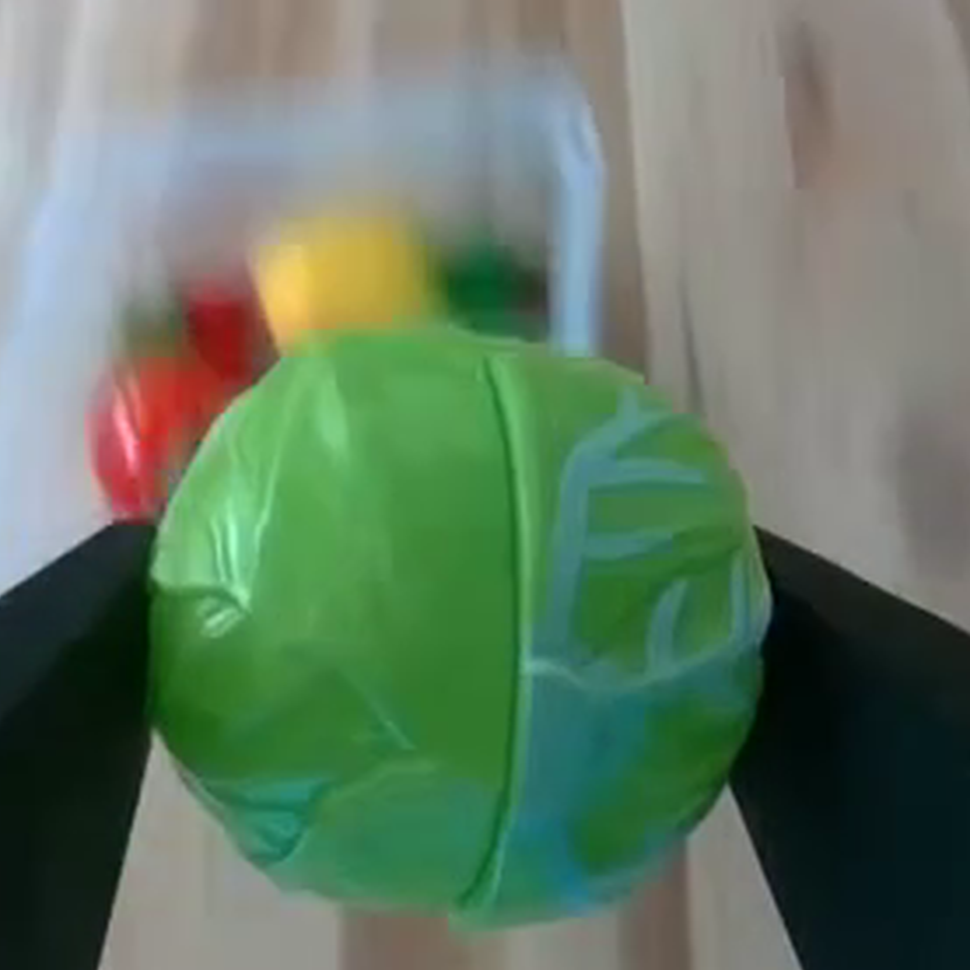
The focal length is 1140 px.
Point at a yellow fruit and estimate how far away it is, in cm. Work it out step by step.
Pixel: (348, 271)
Endpoints: (261, 291), (429, 256)
Size in the image = √((429 - 261)² + (291 - 256)²) = 172 px
Physical size ≈ 4.7 cm
Depth = focal length × physical size / size in the image = 1140 × 4.7 / 172 = 31.2 cm
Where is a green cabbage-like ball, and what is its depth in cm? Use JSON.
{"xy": [463, 600], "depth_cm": 7.9}
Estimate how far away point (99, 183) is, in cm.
43.7
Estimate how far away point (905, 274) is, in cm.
30.0
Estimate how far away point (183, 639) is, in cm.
8.7
